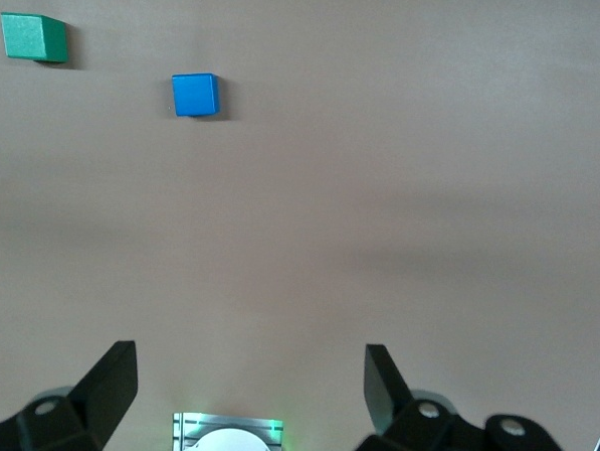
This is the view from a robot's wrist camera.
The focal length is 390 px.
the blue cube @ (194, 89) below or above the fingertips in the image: above
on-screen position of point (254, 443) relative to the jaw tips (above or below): below
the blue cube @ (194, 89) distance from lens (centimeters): 48
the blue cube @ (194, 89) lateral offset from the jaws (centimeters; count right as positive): -9
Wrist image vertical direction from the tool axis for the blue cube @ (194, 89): up
